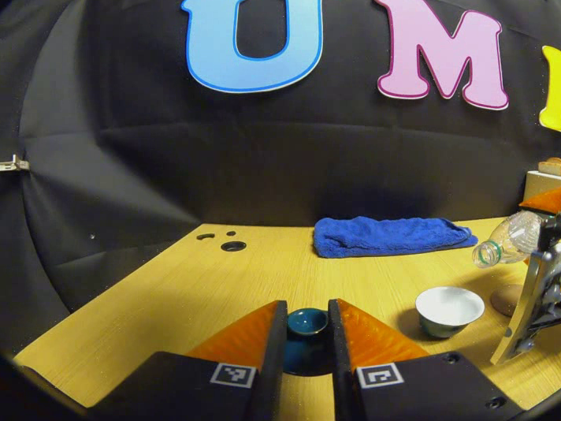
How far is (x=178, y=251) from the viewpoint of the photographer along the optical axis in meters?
0.498

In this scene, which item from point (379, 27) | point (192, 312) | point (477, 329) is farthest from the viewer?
point (379, 27)

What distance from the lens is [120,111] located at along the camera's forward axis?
1.572 feet

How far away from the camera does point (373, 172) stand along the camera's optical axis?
520 millimetres

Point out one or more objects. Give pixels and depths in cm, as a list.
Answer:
- table (191, 292): 34.4 cm
- dark teacup lid (306, 324): 12.6 cm

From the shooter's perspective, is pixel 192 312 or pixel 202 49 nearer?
pixel 192 312

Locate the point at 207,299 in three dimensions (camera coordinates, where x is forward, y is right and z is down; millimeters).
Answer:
(328, -104, 145)

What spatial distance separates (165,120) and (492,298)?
714 mm

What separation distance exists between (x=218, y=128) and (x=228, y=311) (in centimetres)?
40.4

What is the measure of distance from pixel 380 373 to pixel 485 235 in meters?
0.588

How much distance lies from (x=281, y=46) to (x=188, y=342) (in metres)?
0.562

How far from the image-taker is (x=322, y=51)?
398 mm

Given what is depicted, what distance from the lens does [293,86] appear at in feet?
1.442

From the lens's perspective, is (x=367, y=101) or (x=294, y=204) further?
(x=294, y=204)

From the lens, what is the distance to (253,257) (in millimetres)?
476

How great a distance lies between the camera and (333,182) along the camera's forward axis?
0.546 metres

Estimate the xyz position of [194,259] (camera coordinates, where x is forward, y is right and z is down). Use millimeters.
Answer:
(461, -167, 110)

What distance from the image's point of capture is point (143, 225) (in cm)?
61.5
